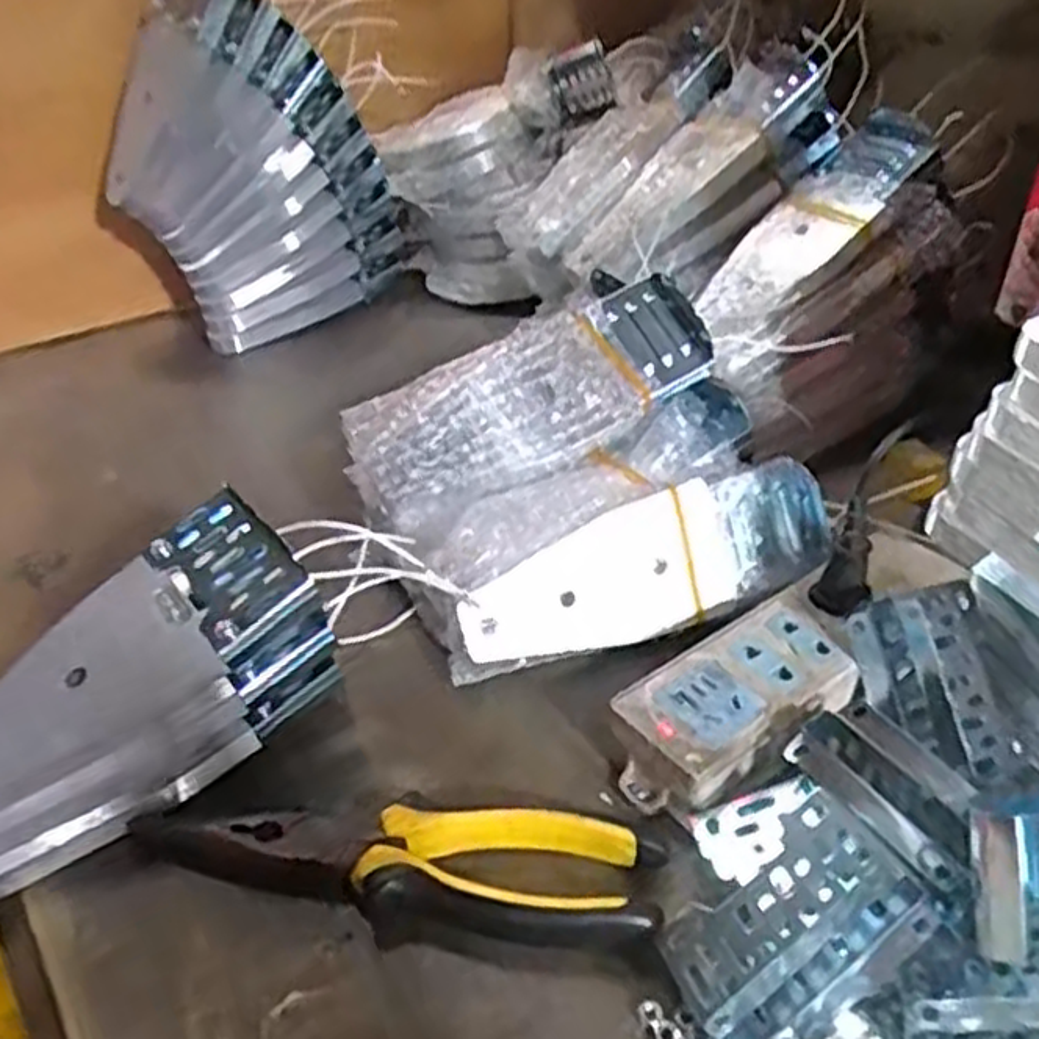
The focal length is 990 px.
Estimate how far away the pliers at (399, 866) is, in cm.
35.8
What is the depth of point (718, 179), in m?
0.578
